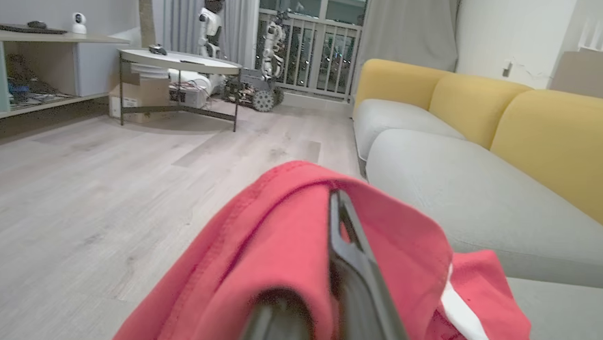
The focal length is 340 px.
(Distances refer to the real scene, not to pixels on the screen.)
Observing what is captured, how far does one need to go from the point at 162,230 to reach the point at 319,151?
1336 millimetres

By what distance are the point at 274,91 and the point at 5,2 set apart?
2.167 meters

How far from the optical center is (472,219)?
2.575 ft

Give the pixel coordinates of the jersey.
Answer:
[268, 256]

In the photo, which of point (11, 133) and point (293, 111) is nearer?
point (11, 133)

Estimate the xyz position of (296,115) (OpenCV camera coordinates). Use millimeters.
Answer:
(-49, -540, 3423)

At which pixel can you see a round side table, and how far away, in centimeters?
(180,63), 223.0 centimeters

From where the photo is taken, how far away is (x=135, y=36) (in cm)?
303.0

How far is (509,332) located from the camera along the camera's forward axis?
1.140 feet

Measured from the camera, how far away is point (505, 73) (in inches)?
90.08

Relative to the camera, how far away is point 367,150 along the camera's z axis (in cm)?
192.8

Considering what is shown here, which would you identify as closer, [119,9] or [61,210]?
[61,210]

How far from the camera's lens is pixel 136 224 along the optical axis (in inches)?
48.65

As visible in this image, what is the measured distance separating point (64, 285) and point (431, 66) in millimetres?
3425

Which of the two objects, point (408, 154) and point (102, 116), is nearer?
point (408, 154)

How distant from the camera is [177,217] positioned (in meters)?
1.317

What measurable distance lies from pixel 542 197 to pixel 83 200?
5.190 ft

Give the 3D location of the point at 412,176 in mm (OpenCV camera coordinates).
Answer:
(354, 23, 1074)

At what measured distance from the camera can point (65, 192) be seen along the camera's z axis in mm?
1372
